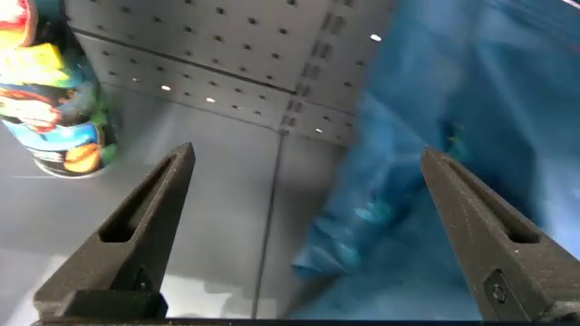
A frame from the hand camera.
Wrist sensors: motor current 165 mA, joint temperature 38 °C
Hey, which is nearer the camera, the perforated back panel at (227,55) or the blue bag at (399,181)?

the blue bag

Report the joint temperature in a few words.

38 °C

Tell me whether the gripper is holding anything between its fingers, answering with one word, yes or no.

No

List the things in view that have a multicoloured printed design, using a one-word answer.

Can

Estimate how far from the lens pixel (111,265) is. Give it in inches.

2.7 inches

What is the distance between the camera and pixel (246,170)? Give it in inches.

11.8 inches

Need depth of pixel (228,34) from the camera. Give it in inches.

8.5 inches

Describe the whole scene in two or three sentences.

Two dark gripper fingers reach in from the left and right over a grey surface with a seam running through it. A brightly patterned can stands at the upper left, and crumpled blue material covers much of the right side. A grey panel with rows of small holes is at the back.

